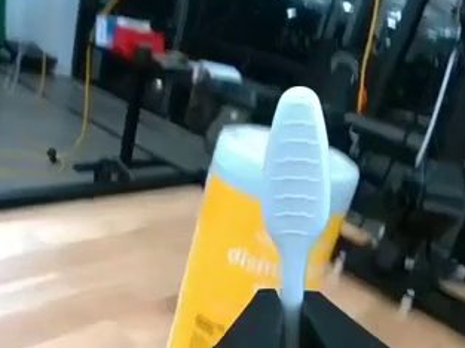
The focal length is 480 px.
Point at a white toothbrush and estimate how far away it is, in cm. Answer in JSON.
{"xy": [297, 191], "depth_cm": 9.8}
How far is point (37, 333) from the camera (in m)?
0.417
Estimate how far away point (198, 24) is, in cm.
429.1
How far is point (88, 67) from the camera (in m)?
4.961
